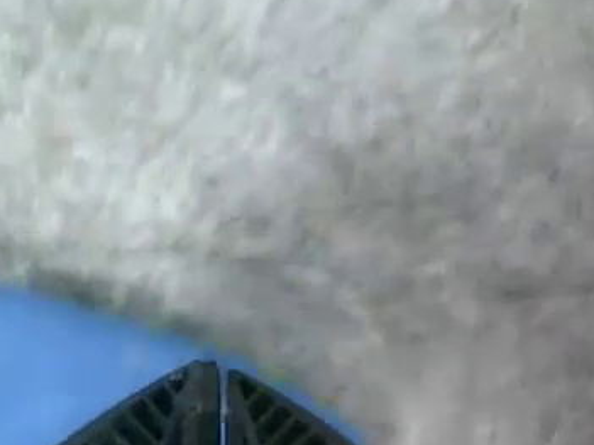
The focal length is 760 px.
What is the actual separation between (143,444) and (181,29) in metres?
0.067

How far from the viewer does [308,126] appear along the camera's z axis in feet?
0.435

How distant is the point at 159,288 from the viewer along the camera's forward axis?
5.33 inches

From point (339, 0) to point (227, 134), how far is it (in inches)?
1.14

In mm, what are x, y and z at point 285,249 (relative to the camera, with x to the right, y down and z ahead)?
(-2, 5, 136)

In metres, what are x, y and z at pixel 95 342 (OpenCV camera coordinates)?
(-0.034, 0.020, 0.127)

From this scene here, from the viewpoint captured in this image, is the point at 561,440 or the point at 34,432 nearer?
the point at 34,432

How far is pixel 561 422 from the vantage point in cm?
14.8

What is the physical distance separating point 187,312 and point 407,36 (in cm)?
6.1

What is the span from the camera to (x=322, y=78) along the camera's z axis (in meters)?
0.131

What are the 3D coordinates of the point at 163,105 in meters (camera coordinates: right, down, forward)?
(-0.023, -0.020, 0.130)

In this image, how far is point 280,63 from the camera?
13.0cm

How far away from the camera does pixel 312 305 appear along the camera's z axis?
0.139 metres

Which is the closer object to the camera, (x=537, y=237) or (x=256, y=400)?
(x=256, y=400)

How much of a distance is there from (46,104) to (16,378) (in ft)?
0.152

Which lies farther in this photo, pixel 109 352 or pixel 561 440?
pixel 561 440

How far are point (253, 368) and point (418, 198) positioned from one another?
0.142ft

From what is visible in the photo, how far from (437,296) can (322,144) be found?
0.116ft

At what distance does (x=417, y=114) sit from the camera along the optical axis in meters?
0.134

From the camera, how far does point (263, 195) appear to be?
13.4 centimetres

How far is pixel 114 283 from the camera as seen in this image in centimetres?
13.4
